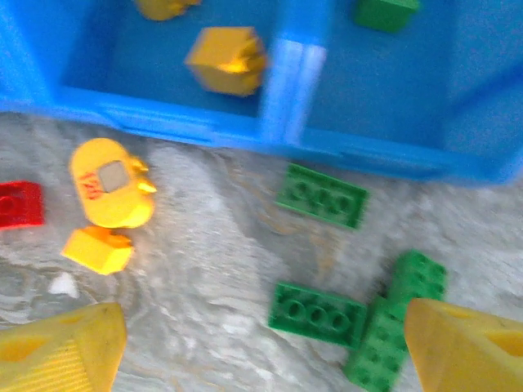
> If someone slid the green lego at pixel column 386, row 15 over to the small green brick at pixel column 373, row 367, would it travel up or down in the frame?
down
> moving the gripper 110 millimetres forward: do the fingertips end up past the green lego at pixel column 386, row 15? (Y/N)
N
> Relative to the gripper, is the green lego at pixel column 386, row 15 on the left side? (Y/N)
N
